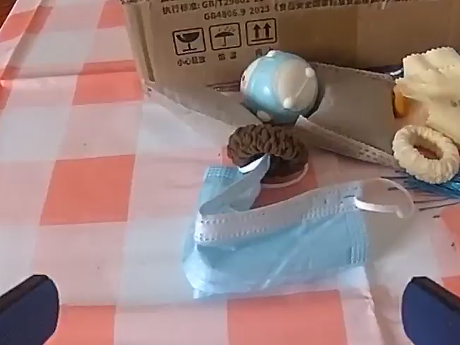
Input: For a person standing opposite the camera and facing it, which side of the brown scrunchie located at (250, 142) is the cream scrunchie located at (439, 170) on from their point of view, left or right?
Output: Left.
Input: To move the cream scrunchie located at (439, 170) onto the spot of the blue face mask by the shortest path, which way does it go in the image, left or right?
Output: Left.
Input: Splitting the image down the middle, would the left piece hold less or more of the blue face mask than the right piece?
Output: Less.
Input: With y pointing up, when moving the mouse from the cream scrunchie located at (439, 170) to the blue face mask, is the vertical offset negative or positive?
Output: Negative.
